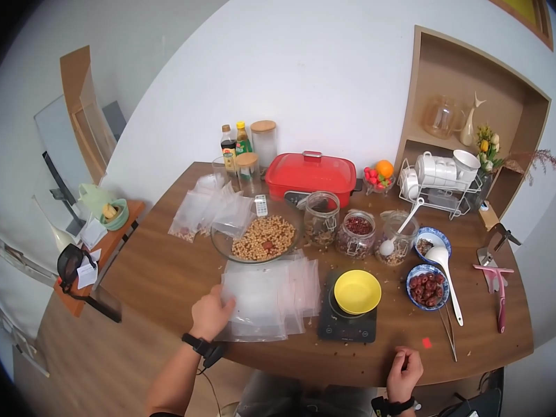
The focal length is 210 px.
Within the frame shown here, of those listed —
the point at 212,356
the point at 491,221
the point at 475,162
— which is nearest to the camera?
the point at 212,356

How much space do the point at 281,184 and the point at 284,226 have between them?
159 millimetres

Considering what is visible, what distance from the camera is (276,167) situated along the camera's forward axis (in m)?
0.80

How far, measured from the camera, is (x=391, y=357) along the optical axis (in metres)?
0.37

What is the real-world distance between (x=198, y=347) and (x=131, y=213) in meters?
1.41

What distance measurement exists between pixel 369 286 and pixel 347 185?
370mm

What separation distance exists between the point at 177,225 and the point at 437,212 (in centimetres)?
101.2

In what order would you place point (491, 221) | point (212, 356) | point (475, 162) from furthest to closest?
1. point (491, 221)
2. point (475, 162)
3. point (212, 356)

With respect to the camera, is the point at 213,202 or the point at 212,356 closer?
the point at 212,356

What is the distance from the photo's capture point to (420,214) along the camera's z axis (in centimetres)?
69.9

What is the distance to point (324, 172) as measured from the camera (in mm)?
739

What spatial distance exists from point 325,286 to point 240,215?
1.141 ft

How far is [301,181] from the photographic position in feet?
2.42

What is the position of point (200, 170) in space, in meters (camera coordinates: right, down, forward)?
(-0.400, -0.194, 1.041)

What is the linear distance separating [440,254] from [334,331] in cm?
40.6

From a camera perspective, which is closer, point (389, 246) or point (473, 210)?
point (389, 246)

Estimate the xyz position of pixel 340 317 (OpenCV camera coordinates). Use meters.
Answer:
(0.150, 0.267, 0.461)

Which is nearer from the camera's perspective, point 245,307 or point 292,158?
point 245,307

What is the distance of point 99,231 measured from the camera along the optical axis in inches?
44.72

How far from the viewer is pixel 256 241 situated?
630mm

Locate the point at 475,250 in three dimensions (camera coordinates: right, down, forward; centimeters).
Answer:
(72.4, 15.3, 52.3)

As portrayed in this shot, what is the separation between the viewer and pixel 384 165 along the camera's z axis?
0.74m

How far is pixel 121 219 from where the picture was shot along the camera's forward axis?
1.21 m
